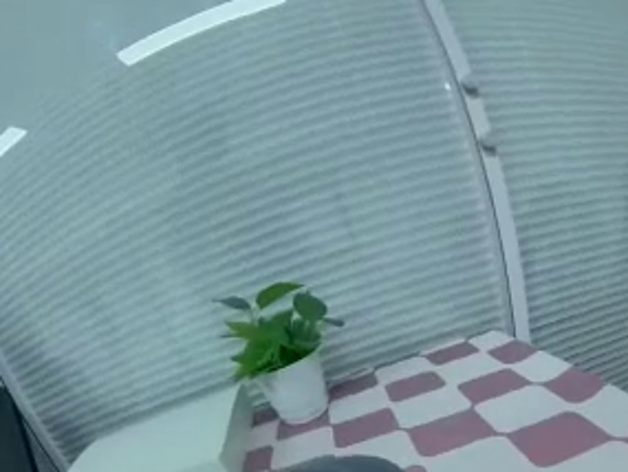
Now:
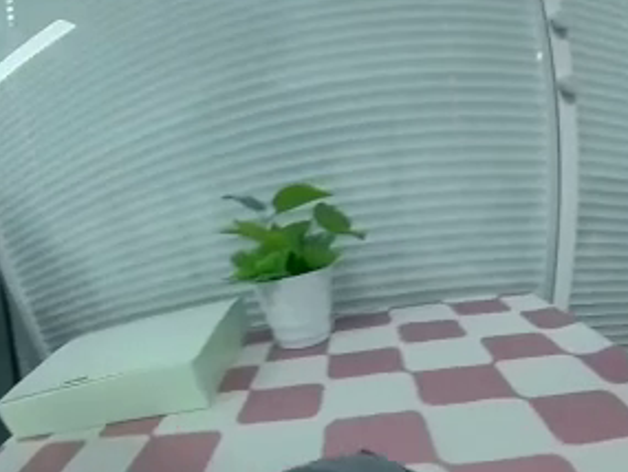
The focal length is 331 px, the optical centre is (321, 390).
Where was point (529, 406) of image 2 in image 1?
[508, 441]
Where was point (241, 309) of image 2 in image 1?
[244, 394]
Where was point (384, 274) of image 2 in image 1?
[363, 339]
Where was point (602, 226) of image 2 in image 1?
[545, 253]
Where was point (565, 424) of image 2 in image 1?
[539, 449]
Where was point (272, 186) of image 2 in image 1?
[251, 281]
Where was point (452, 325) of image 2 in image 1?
[432, 376]
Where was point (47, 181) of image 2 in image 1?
[41, 299]
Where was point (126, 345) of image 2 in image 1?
[149, 446]
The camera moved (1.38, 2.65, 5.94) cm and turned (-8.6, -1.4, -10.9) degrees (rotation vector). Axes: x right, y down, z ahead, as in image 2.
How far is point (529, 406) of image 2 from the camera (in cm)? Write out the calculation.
Same point in image 1: (508, 441)
Lens distortion: too large to triangulate
Estimated depth ~ 25.0 cm
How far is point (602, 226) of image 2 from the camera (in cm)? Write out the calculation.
Same point in image 1: (545, 253)
Lens distortion: too large to triangulate
Estimated depth ~ 43.7 cm
